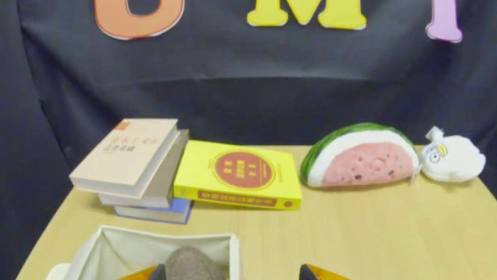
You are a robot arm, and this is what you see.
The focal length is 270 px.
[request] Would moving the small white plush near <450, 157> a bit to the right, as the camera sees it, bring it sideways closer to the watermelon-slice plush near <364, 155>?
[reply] No.
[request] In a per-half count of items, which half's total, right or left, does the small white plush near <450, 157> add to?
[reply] Right.
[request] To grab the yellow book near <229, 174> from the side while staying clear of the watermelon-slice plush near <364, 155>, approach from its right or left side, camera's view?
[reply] Left.
